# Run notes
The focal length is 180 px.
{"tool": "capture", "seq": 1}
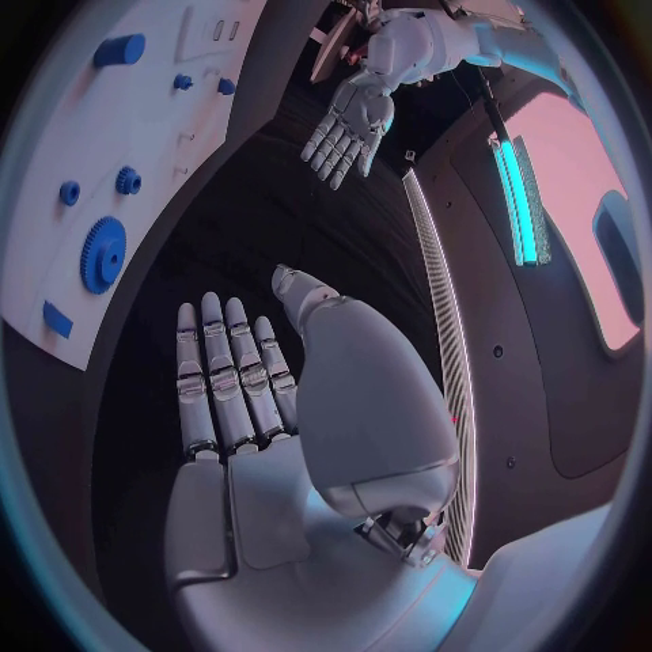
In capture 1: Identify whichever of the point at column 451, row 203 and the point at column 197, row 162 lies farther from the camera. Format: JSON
{"value": "point at column 451, row 203"}
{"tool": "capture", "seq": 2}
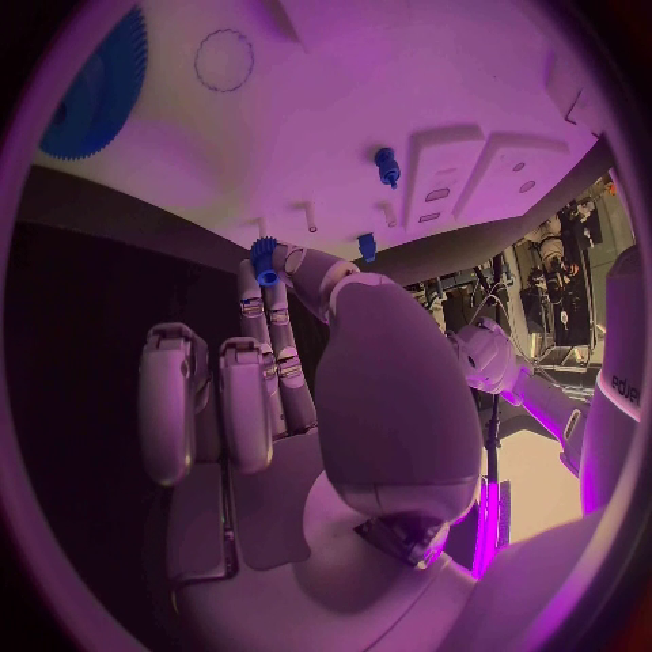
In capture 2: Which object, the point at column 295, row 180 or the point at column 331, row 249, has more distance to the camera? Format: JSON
{"value": "point at column 331, row 249"}
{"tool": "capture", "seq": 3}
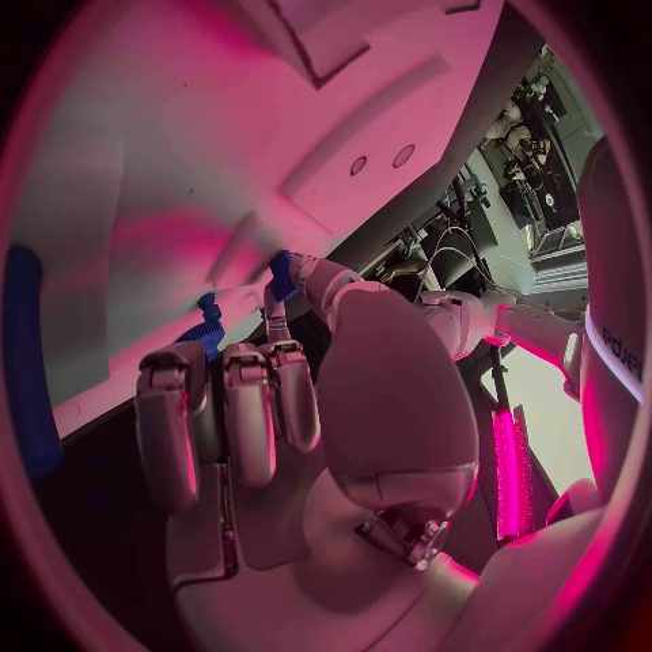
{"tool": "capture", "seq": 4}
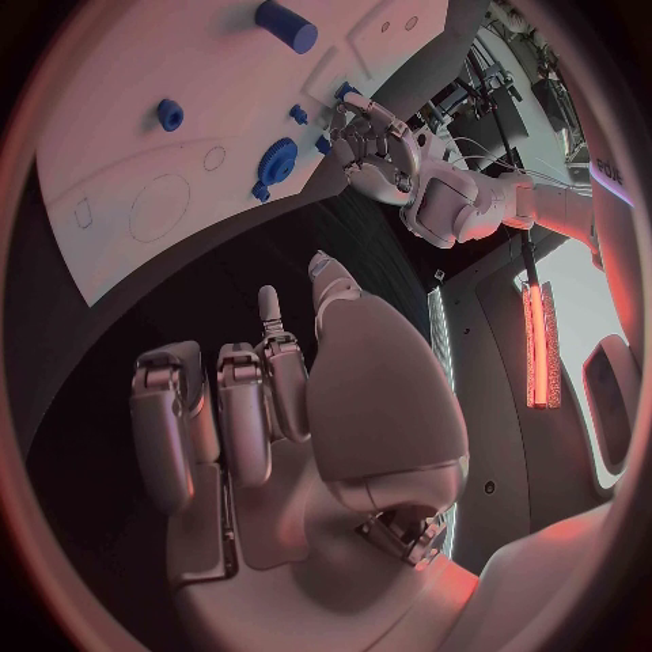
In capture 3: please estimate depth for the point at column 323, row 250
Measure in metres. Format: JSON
{"value_m": 0.196}
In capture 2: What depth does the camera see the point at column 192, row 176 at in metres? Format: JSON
{"value_m": 0.078}
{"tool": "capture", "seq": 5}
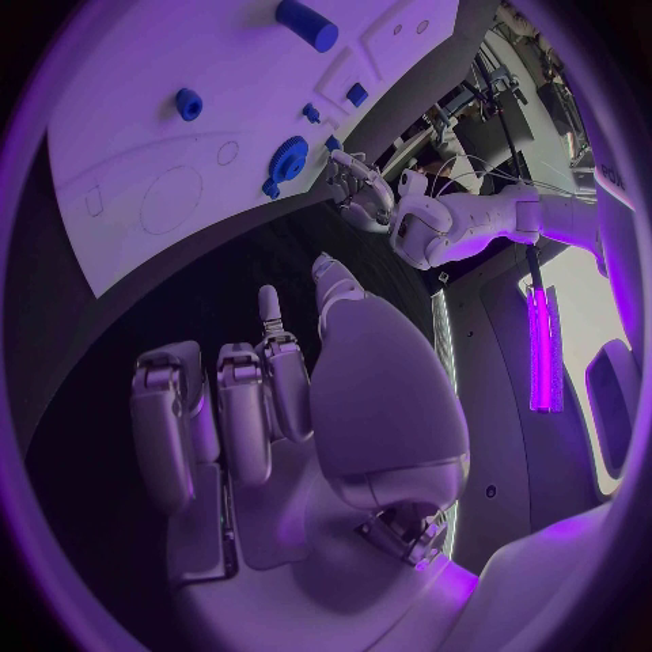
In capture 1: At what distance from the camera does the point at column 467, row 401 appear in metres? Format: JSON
{"value_m": 0.942}
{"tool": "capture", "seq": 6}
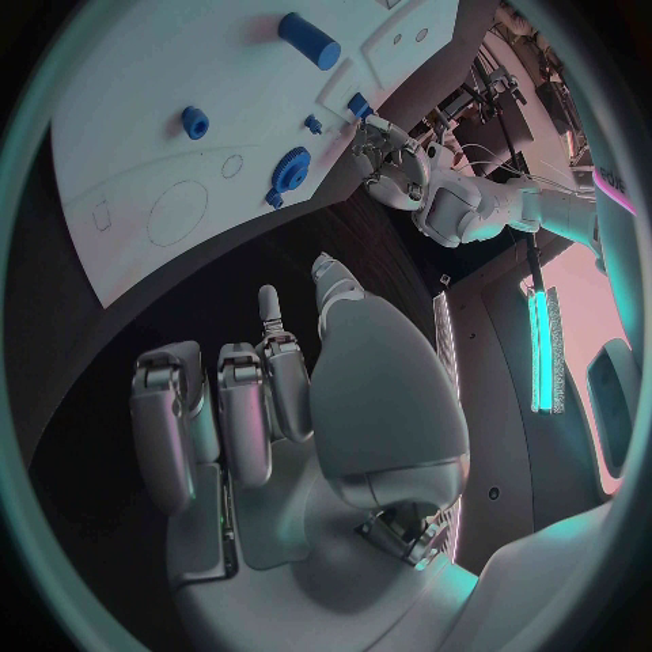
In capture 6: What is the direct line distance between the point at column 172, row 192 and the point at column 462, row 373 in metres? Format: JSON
{"value_m": 2.083}
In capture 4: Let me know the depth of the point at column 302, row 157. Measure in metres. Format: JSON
{"value_m": 0.251}
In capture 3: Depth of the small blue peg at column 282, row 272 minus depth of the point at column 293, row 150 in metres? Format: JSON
{"value_m": 0.057}
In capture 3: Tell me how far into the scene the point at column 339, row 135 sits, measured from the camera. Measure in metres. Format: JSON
{"value_m": 0.072}
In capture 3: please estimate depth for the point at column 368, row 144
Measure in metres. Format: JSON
{"value_m": 0.082}
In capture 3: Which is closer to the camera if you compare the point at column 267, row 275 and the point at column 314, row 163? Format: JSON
{"value": "point at column 314, row 163"}
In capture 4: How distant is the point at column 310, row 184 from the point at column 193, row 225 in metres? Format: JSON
{"value_m": 0.314}
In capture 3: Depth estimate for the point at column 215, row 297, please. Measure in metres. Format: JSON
{"value_m": 0.132}
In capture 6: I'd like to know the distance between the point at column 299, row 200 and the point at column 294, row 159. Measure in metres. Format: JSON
{"value_m": 0.161}
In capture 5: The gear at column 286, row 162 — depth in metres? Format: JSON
{"value_m": 0.198}
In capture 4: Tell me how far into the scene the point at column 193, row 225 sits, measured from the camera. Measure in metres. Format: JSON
{"value_m": 0.173}
